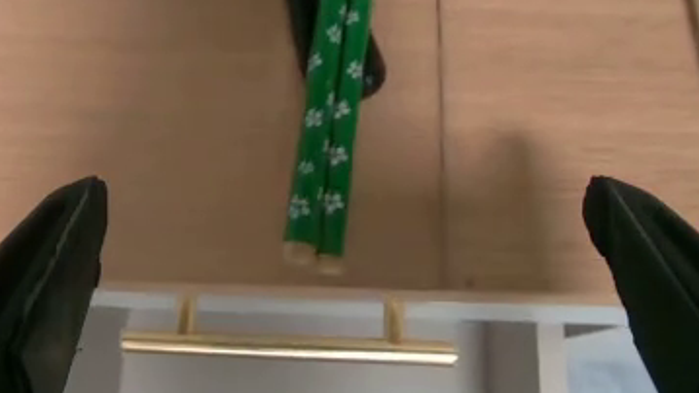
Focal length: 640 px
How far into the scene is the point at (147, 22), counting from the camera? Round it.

0.18 metres

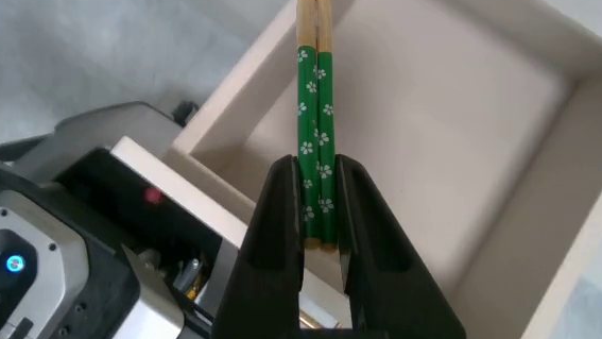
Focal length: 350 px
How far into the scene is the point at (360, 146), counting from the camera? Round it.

0.47 metres

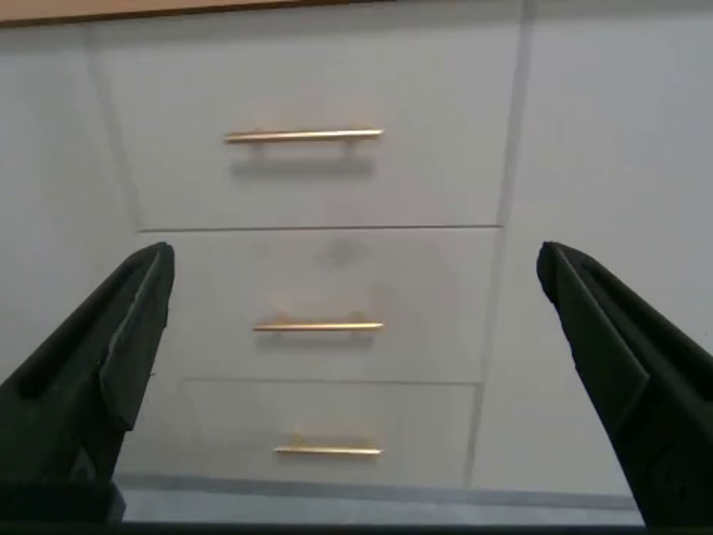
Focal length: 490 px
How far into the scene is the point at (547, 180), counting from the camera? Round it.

0.48 metres

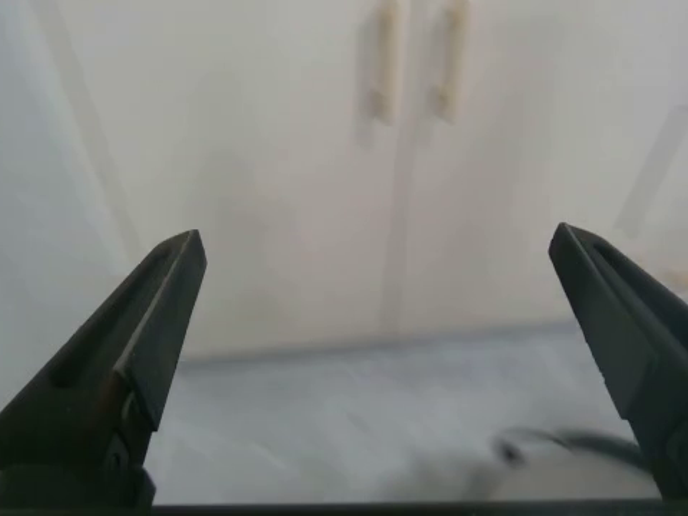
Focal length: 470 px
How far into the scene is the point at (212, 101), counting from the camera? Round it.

0.55 metres

